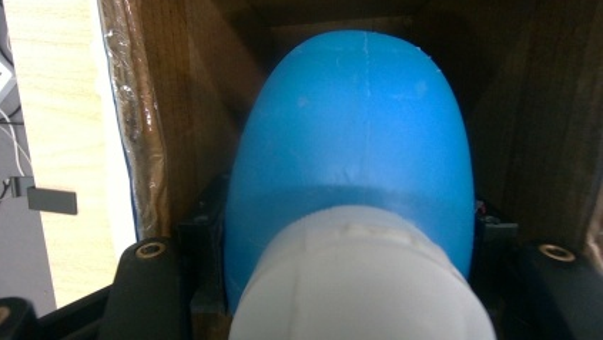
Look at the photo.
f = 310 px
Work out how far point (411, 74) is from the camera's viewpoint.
6.8 cm.

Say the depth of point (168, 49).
7.5 cm.

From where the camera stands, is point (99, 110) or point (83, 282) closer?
Point (99, 110).

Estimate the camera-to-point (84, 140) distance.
26.0 cm.

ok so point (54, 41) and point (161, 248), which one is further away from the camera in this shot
Point (54, 41).

